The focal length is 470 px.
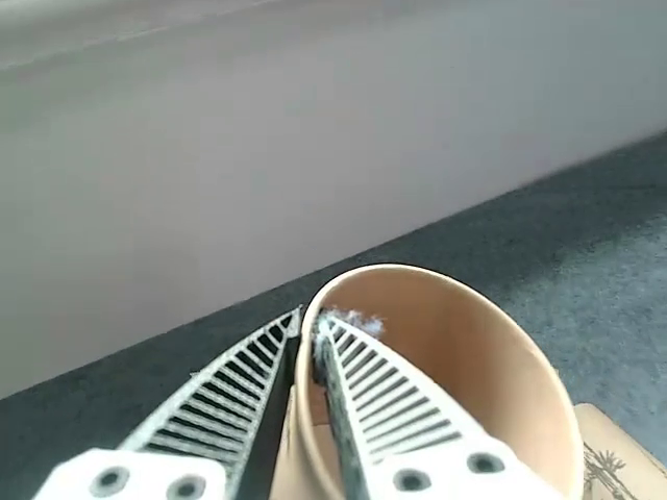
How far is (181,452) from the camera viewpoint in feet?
0.269

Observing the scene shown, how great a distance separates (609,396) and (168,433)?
330 millimetres

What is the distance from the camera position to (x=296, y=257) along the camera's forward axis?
41.3 centimetres

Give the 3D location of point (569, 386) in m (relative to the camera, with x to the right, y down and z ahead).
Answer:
(0.166, 0.096, 0.332)

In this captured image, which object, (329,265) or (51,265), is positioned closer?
(51,265)

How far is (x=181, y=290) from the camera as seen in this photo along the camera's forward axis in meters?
0.380

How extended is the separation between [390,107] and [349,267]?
15.0 centimetres

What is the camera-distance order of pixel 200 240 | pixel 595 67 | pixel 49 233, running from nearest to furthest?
pixel 49 233 → pixel 200 240 → pixel 595 67

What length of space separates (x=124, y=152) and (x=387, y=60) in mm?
181

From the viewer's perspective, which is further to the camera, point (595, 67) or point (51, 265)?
point (595, 67)

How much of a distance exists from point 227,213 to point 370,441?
0.283m

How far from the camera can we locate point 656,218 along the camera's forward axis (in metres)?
0.433

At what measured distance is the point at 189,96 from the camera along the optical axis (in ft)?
0.917

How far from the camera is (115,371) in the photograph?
0.383 meters

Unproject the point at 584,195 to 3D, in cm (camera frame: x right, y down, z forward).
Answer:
(24.7, -5.4, 46.5)

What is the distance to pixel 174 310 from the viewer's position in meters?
0.392

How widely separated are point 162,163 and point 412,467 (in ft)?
0.892

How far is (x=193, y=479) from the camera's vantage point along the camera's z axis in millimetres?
72

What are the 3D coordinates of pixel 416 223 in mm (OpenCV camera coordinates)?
(80, -26, 452)

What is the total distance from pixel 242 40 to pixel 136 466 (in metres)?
0.250

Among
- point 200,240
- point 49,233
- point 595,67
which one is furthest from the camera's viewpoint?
point 595,67

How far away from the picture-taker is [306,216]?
0.385 meters
